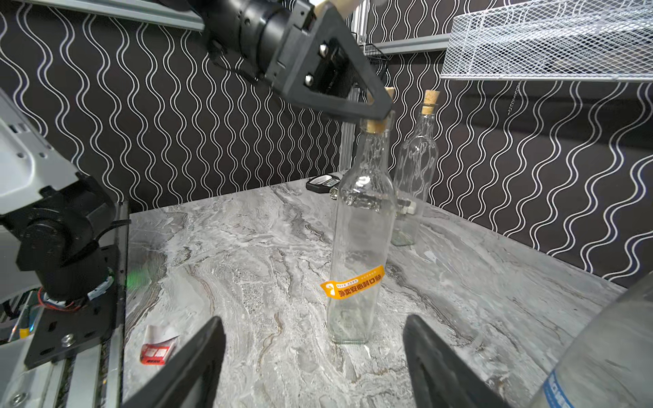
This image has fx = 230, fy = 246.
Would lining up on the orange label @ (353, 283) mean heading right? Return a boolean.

true

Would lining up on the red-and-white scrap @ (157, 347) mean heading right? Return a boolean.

false

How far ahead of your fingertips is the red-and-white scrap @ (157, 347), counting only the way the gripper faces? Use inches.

Still 4.1 in.

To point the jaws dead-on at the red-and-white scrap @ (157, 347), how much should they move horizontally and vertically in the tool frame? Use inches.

It's 7.4 in left and 7.0 in down.

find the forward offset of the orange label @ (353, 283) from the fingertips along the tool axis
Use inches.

Around 4.1 in forward.

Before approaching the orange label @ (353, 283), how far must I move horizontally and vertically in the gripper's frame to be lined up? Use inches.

Move the gripper 1.4 in right and 3.2 in down.

